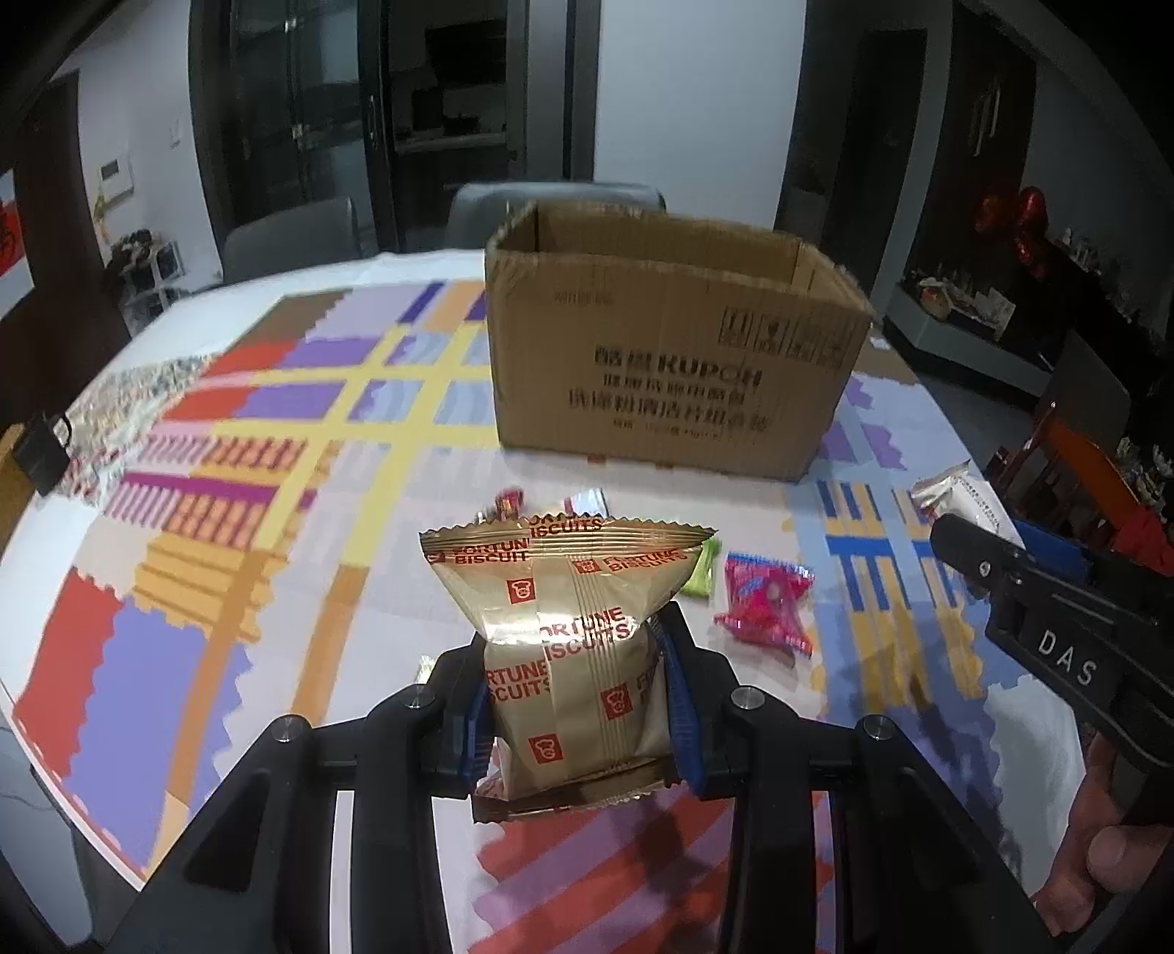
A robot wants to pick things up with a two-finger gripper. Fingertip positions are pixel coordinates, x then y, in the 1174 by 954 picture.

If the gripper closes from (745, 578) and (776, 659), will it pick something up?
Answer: No

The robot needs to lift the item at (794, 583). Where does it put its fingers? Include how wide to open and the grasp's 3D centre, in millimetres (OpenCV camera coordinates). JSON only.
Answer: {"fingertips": [[743, 668], [762, 554]], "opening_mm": 80, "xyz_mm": [102, 64, 246]}

